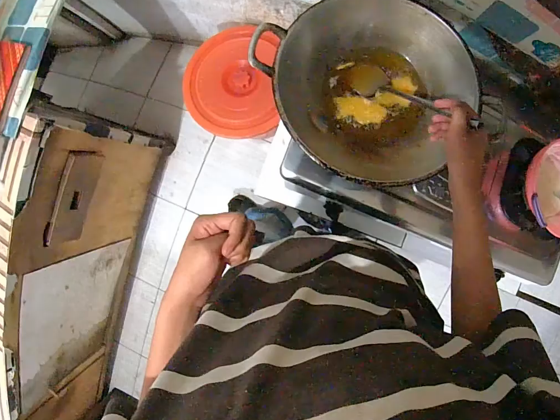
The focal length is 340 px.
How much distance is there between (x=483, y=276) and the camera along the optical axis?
1.207 feet

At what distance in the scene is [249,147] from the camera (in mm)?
1369

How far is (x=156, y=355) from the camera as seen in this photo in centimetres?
34.2

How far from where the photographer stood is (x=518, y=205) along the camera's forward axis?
0.64 meters

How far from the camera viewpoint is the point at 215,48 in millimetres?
971

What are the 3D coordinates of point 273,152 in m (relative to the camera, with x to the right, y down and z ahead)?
(-0.018, -0.147, 0.859)

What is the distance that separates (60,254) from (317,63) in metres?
0.83

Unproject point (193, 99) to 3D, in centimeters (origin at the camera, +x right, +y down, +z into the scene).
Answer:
(-28.3, -36.5, 104.7)

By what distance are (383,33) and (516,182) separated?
441mm

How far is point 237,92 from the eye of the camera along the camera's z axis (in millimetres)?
1021

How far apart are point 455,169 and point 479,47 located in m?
0.46

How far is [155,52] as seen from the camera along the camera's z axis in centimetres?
136.5

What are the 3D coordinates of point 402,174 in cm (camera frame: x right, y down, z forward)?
(24.2, -7.6, 64.7)

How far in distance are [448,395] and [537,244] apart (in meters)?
0.65

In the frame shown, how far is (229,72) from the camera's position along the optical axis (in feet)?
3.26

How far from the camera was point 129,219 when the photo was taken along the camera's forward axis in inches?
46.84

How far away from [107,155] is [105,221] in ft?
0.79

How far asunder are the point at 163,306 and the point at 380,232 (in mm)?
604
